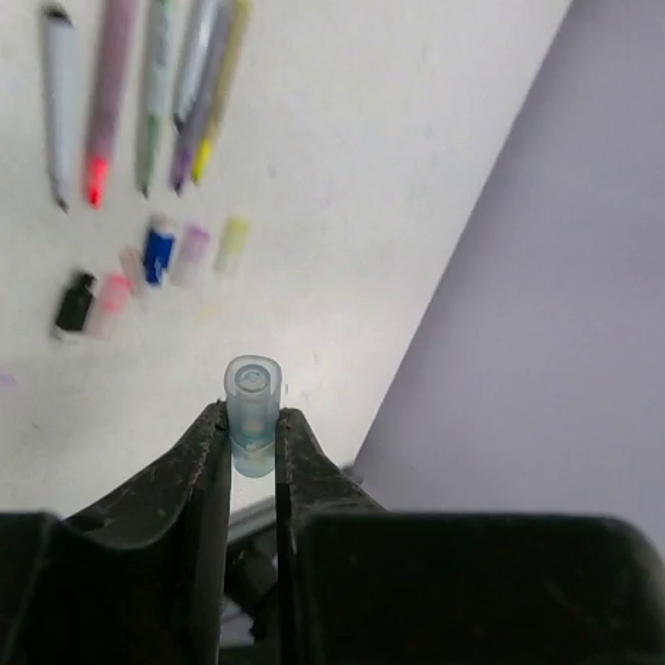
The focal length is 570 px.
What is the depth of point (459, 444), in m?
0.798
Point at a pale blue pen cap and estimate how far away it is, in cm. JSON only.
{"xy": [253, 377], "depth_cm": 12.8}
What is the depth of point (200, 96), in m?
0.309
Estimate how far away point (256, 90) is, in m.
0.348
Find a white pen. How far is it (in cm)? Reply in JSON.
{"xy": [60, 32], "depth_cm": 24.2}
